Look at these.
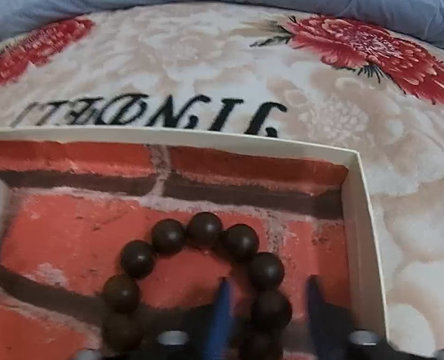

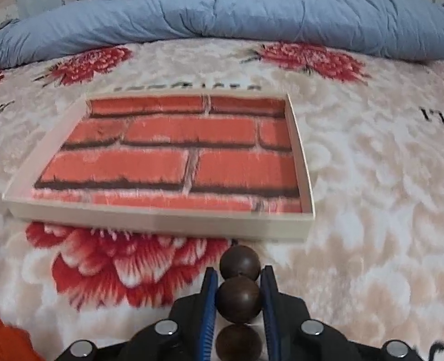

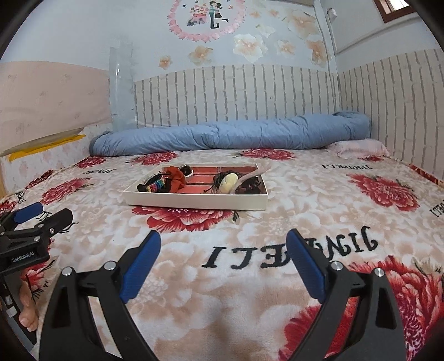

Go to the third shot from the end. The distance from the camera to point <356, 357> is 0.06 m.
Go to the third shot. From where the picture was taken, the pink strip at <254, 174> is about 0.37 m away.
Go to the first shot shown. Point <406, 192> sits 0.17 m from the camera.
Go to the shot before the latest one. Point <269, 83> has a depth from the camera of 0.48 m.
